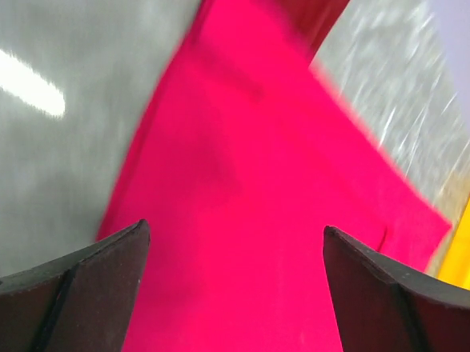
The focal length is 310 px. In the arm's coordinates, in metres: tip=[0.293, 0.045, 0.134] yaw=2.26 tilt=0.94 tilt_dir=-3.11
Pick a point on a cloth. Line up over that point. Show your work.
Cloth: pixel (247, 160)
Where the gripper would land: (139, 193)
Offset right in the image ≈ 0.106 m
Offset up in the image ≈ 0.022 m
Image right, in the arm's axes = (cos(yaw), sin(yaw)) = (cos(2.26), sin(2.26)) = (-0.636, 0.772)
Image up, in the arm's axes = (-sin(yaw), cos(yaw)) = (-0.772, -0.636)
Move = offset right × image right + offset up × image up = 0.106 × (-0.636, 0.772) + 0.022 × (-0.772, -0.636) = (-0.084, 0.068) m
New position = tip + move = (0.293, 0.045) + (-0.084, 0.068) = (0.209, 0.113) m
Length of the move = √((-0.084)² + 0.068²) = 0.108 m
Lined up already (within 0.02 m)? 0.108 ≥ 0.02, so no
